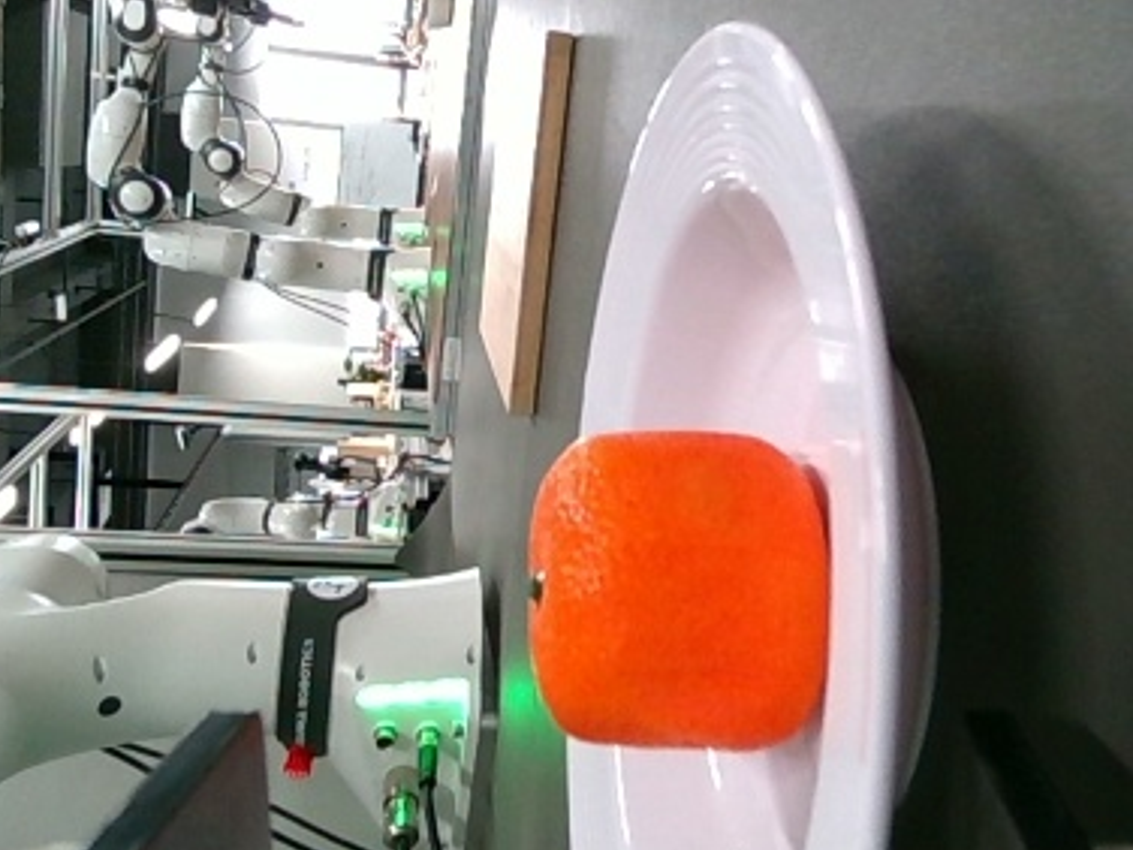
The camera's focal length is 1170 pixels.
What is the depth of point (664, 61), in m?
0.45
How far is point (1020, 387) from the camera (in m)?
0.18
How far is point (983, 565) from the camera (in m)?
0.18
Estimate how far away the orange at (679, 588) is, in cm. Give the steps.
True size ≈ 6.0 cm
Endpoints: (679, 432), (679, 746)
Size in the image = 746 - 432 = 314 px
Depth = focal length × true size / size in the image = 1170 × 6.0 / 314 = 22.4 cm
